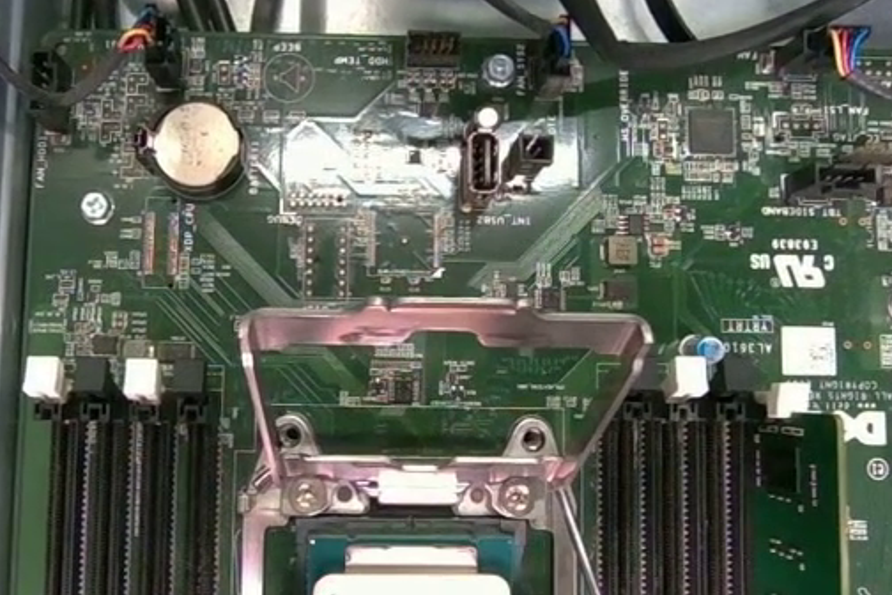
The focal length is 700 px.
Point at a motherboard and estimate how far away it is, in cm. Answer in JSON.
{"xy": [337, 239], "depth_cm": 16.7}
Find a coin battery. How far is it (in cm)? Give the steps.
Pixel: (195, 144)
Edges: (164, 110), (226, 192)
Size in the image = sqrt((226 - 164)^2 + (192 - 110)^2) = 103 px
True size ≈ 2.3 cm
Depth = focal length * true size / size in the image = 700 * 2.3 / 103 = 15.6 cm
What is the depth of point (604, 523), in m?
0.16
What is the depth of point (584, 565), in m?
0.15
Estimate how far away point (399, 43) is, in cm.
17.1
